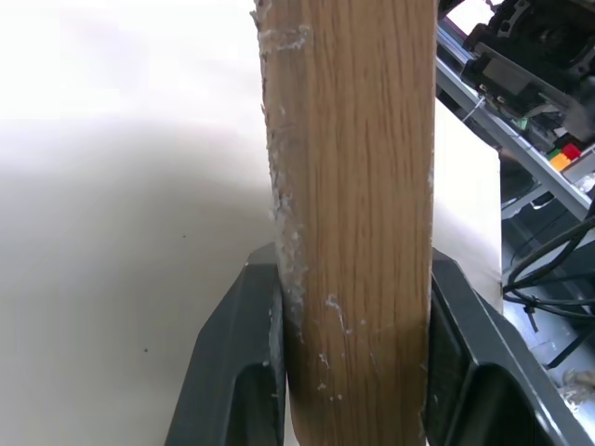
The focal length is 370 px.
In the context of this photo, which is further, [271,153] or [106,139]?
[106,139]

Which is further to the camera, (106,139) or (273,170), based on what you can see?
(106,139)

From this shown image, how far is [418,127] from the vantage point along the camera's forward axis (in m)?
0.060

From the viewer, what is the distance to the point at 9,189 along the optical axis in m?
0.113

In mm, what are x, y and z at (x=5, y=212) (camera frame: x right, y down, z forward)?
(-88, -4, 108)

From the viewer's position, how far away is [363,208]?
6.1 cm

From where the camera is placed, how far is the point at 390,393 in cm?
6.5

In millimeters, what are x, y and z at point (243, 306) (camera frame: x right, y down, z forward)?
(-9, 14, 63)

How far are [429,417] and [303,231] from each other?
4.0 cm

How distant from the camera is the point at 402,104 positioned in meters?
0.060

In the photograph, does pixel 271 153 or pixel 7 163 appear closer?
pixel 271 153

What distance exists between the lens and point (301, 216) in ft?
0.203

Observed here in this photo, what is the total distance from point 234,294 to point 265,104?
0.034 m

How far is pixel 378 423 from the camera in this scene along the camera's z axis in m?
0.066

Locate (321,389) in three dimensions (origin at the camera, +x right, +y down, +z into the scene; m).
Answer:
(0.004, 0.030, 0.066)

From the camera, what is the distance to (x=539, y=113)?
0.149 m

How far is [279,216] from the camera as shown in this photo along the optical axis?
0.211ft

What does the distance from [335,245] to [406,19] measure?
0.125ft

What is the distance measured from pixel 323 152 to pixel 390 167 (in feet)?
0.038

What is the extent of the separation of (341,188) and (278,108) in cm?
1.7
